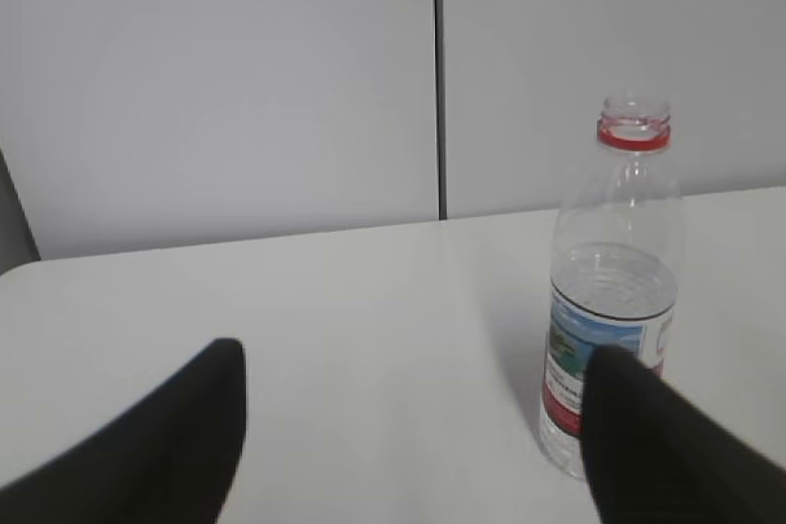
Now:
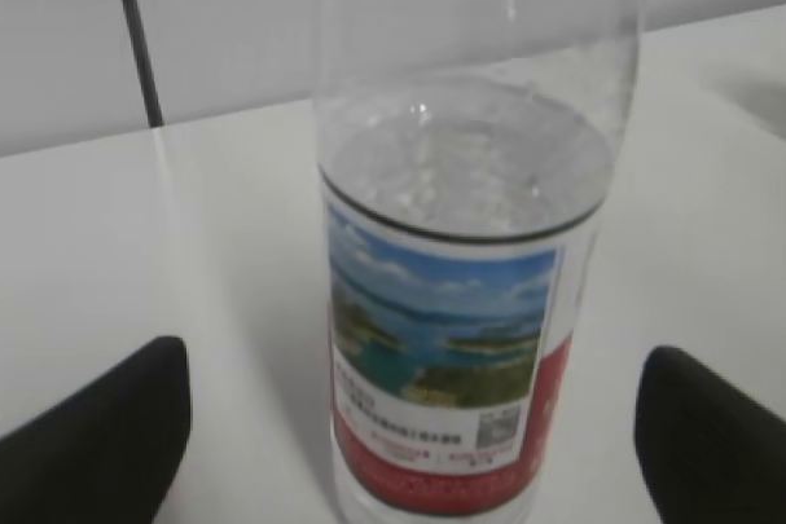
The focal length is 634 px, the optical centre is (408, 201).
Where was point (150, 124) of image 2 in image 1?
[440, 218]
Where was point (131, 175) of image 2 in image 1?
[431, 249]
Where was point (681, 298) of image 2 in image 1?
[774, 381]
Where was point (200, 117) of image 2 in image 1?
[468, 214]
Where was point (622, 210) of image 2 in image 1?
[751, 318]
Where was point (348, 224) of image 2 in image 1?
[560, 302]
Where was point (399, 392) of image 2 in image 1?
[574, 375]
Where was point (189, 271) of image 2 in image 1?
[464, 311]
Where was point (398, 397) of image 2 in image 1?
[573, 377]
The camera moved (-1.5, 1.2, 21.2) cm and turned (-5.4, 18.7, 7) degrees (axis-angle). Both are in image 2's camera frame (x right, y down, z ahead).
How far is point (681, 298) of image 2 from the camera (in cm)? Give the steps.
Match in image 1: (774, 381)
Lens distortion: small
Without the rotation = (774, 381) rotated by (5.4, -18.7, -7) degrees = (544, 272)
Shift in x = 544 - 681 = -137 px
Pixels from centre = 544 - 408 = 136 px
Depth = (focal length × move right - pixels from centre × move ahead) / shift = (634 × (-1.5) - 136 × 21.2) / (-137) = (-951 - 2883.2) / (-137) = -3834.2 / (-137) = 28.0 cm
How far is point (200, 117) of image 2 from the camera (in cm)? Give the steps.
Match in image 1: (468, 214)
Lens distortion: small
Without the rotation = (468, 214) rotated by (5.4, -18.7, -7) degrees = (256, 159)
Shift in x = 256 - 200 = 56 px
Pixels from centre = 256 - 408 = -152 px
Depth = (focal length × move right - pixels from centre × move ahead) / shift = (634 × (-1.5) - (-152) × 21.2) / 56 = (-951 - (-3222.4)) / 56 = 2271.4 / 56 = 40.6 cm
